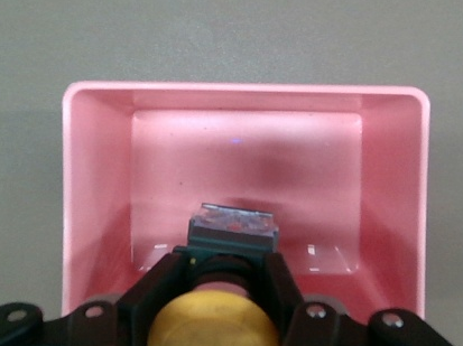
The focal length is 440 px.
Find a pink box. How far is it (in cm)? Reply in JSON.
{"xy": [246, 153], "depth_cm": 23.8}
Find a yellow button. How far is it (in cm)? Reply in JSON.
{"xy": [211, 342], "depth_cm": 12.0}
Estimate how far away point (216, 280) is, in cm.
13.8
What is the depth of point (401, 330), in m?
0.11
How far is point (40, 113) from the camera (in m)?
0.24
